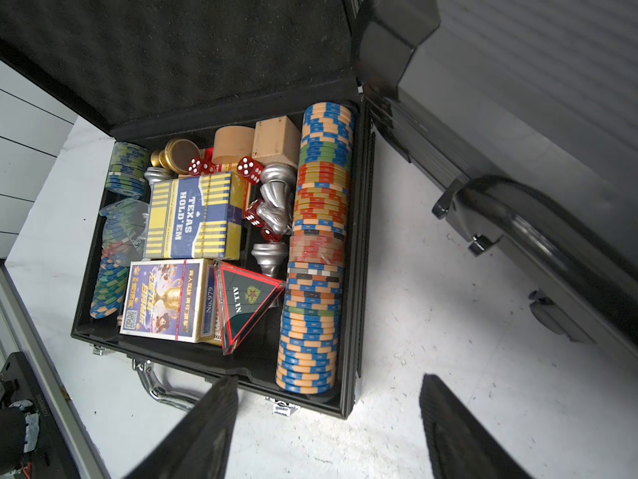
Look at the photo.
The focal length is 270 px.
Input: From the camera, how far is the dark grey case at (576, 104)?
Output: approx. 8.7cm
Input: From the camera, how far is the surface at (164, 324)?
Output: approx. 22.0cm
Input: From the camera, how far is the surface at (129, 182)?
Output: approx. 28.6cm
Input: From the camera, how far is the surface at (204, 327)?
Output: approx. 21.0cm
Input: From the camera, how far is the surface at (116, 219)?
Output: approx. 28.3cm
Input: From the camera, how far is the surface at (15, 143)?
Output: approx. 42.7cm
